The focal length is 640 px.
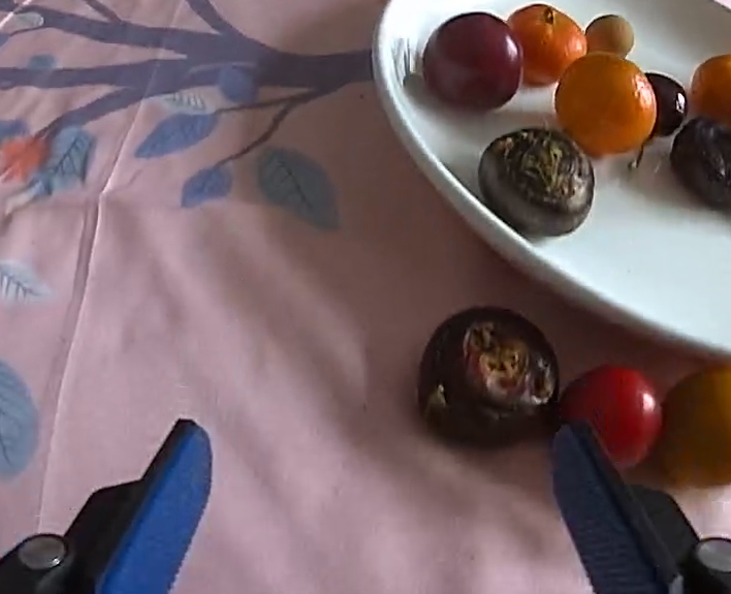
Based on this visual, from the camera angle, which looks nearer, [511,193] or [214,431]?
[214,431]

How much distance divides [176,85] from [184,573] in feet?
0.630

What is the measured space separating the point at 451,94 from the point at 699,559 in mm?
200

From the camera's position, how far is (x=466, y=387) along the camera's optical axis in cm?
16.4

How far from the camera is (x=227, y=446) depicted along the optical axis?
0.165 metres

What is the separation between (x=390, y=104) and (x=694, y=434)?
13.8cm

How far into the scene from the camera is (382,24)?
0.229m

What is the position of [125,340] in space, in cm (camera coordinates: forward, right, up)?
(17.9, -7.1, -1.3)

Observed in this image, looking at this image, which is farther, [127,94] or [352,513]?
[127,94]

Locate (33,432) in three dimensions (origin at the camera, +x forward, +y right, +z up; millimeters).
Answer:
(158, -93, -39)

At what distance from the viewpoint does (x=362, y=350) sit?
0.186m

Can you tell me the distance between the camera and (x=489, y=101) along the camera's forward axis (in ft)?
0.780

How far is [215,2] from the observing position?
0.948 ft

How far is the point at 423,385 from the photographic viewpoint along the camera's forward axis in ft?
0.565

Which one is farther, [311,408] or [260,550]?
[311,408]

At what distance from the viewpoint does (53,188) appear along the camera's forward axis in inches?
8.21

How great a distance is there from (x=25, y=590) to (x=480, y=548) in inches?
4.70
